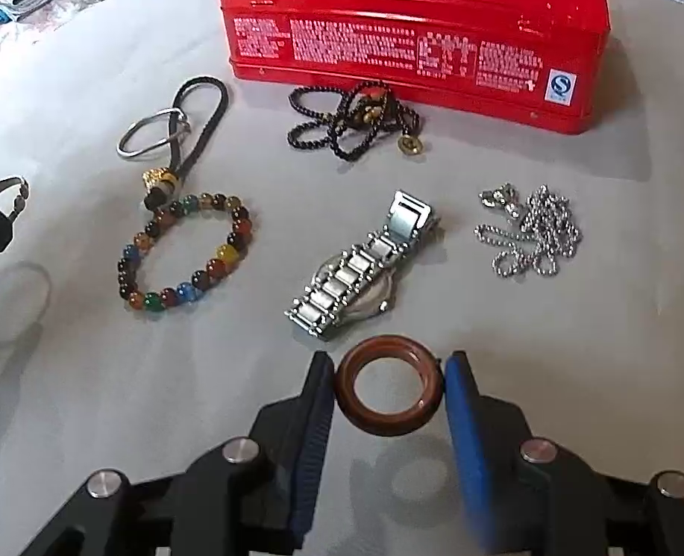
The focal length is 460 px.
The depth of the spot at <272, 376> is 6.3 in.
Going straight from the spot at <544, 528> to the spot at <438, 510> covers 2.9 in.
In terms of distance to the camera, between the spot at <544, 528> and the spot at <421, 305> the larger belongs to the spot at <421, 305>.
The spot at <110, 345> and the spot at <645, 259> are 9.4 in apart.
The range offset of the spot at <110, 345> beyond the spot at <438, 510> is 1.8 in.
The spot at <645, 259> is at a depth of 7.0 in.
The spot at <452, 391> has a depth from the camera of 4.3 in.
